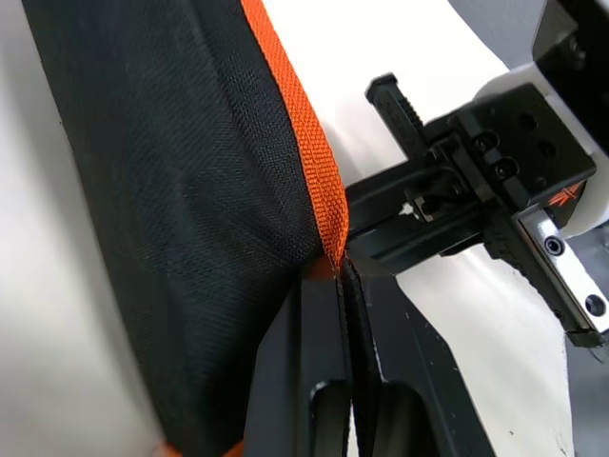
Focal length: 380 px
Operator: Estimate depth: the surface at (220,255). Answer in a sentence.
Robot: Looking through the camera, the surface at (220,255) is about 0.088 m away.
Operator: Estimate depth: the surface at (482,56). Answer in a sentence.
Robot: Looking through the camera, the surface at (482,56) is about 0.423 m away.
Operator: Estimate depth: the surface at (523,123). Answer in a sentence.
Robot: Looking through the camera, the surface at (523,123) is about 0.117 m away.
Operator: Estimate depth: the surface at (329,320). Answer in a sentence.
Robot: Looking through the camera, the surface at (329,320) is about 0.066 m away.
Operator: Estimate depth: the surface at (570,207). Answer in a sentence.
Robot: Looking through the camera, the surface at (570,207) is about 0.126 m away.
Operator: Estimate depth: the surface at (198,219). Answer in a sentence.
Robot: Looking through the camera, the surface at (198,219) is about 0.089 m away.
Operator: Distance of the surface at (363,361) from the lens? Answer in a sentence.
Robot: Relative to the camera, the surface at (363,361) sits at a depth of 0.062 m.
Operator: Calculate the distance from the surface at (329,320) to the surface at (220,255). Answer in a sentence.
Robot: The surface at (329,320) and the surface at (220,255) sit about 0.034 m from each other.
